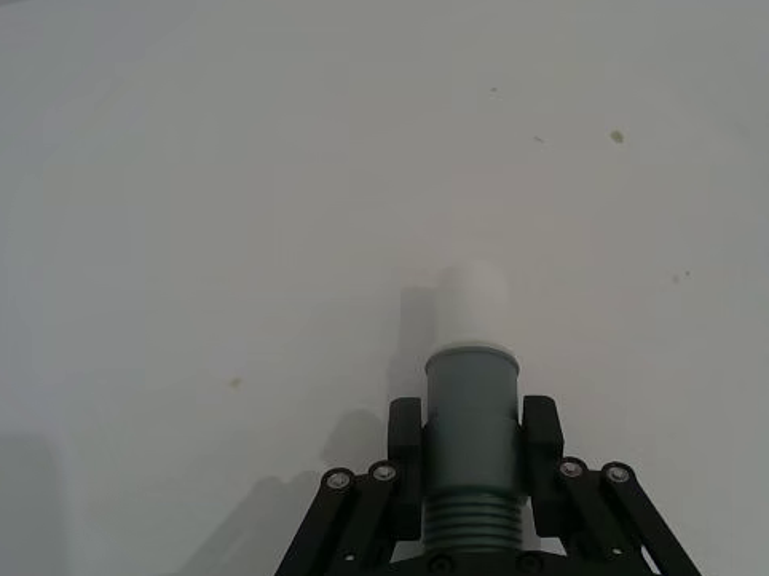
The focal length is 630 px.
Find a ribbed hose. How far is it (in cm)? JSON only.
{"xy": [463, 519], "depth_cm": 13.9}
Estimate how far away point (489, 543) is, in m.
0.137
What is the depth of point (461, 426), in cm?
14.8
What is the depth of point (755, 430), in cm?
16.2
